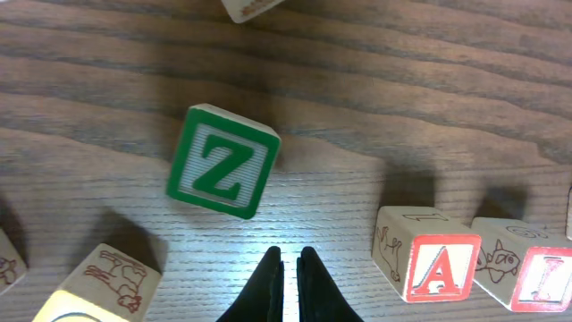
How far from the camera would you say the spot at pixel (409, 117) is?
I'd say 12.8cm.
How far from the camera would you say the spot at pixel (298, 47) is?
I'd say 11.5cm.
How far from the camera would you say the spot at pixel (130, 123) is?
I'd say 11.2cm.
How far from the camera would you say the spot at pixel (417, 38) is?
I'd say 12.1cm.
